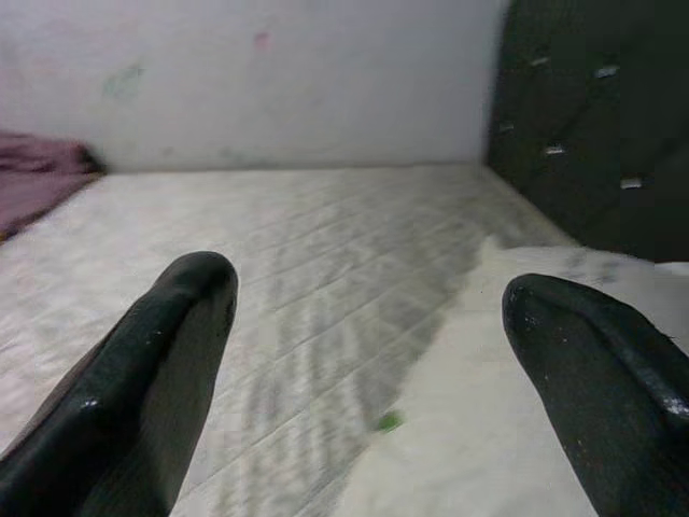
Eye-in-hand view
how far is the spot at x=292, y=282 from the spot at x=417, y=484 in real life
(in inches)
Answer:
20.7 inches.
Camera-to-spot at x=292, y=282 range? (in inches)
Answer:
32.8 inches.
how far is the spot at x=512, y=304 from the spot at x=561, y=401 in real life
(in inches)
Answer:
1.0 inches.
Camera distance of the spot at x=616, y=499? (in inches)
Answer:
2.7 inches.
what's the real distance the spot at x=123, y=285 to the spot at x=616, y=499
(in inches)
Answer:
35.1 inches.
